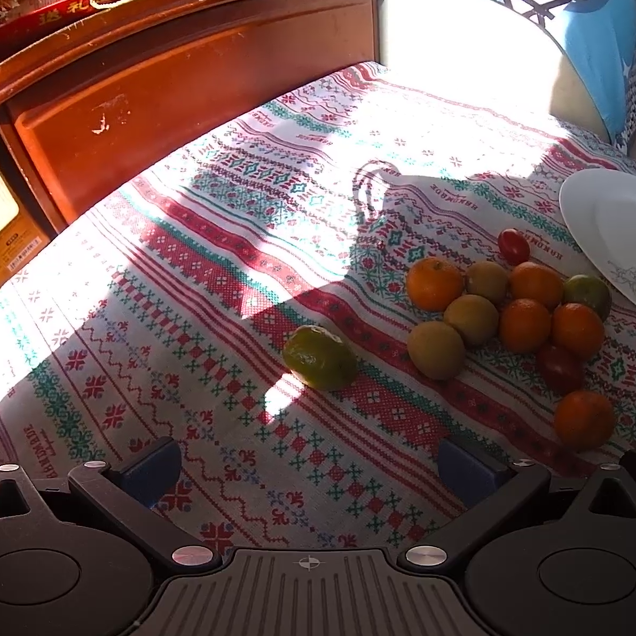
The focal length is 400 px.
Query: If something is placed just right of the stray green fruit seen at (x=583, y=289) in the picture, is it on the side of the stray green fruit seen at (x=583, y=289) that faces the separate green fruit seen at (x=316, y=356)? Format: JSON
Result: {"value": "no"}
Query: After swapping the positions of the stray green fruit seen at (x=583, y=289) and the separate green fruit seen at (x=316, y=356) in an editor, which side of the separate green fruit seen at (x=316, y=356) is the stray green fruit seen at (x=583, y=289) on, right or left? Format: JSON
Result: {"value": "left"}
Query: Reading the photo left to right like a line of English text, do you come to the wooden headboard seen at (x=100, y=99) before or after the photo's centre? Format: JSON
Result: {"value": "before"}
